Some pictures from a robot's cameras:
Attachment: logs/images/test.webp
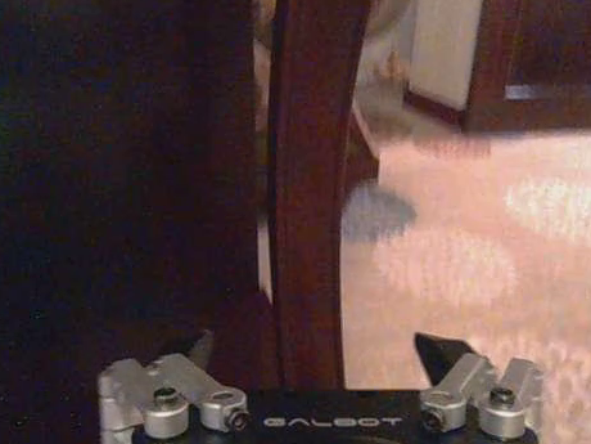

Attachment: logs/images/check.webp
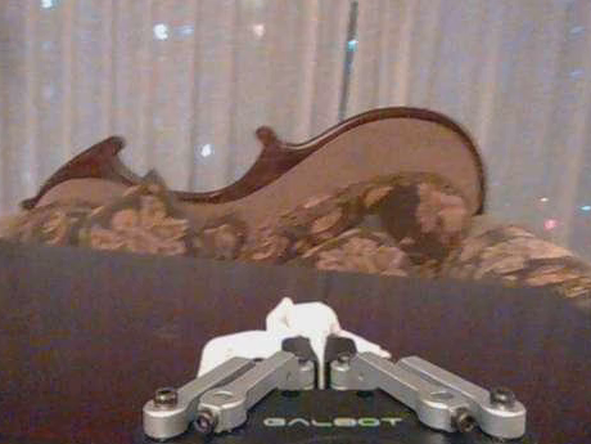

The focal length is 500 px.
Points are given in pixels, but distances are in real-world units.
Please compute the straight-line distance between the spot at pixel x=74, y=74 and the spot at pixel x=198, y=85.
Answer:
around 0.618 m
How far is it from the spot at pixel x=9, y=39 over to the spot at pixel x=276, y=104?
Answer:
around 1.342 m
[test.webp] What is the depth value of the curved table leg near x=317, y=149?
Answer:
around 0.442 m
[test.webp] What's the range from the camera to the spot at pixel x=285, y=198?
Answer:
around 0.458 m
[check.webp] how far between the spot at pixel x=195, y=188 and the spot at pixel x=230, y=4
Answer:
around 0.891 m
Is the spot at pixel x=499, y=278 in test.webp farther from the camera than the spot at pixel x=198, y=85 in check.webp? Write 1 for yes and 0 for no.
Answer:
0
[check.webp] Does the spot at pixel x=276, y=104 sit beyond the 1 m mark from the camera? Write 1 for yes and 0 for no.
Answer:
1
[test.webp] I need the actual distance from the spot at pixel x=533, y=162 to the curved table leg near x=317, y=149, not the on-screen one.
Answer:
around 1.492 m
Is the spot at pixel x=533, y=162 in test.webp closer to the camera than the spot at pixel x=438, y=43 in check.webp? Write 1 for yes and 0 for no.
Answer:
1
